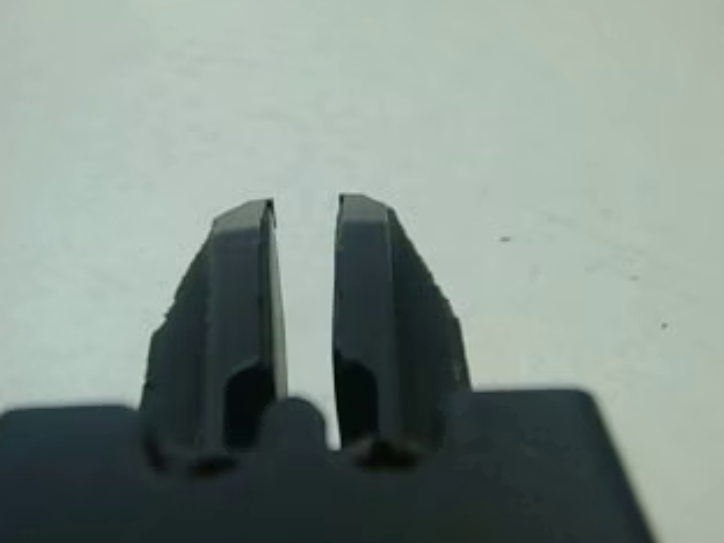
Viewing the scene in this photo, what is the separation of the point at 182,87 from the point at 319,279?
103 millimetres

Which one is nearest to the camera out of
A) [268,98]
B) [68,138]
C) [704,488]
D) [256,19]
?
[704,488]

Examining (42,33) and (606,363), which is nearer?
(606,363)

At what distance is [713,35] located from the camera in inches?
13.02

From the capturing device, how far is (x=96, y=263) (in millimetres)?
184

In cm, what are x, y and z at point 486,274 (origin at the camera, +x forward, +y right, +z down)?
(20.2, 3.6, 0.1)

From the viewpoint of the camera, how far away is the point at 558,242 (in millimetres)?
216

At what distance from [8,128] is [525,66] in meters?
0.200

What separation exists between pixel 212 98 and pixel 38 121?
0.195 feet

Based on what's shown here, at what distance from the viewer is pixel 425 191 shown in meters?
0.224

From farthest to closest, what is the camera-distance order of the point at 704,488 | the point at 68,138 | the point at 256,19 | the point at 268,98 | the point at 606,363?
the point at 256,19, the point at 268,98, the point at 68,138, the point at 606,363, the point at 704,488

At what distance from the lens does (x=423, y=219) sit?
214 millimetres

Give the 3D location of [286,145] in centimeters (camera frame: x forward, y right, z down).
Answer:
(23.1, -2.6, -4.3)

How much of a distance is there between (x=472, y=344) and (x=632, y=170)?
10.7 cm

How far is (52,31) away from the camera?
10.21 inches

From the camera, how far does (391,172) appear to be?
0.228 m

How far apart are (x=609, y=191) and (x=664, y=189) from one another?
21 millimetres

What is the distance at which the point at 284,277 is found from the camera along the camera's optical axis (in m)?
0.191

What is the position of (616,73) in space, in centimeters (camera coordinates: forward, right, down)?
(29.4, 10.6, -8.3)

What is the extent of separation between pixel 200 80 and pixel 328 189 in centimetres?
7.3

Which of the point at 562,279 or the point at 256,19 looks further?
the point at 256,19

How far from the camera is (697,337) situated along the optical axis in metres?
0.198

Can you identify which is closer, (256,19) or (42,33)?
(42,33)
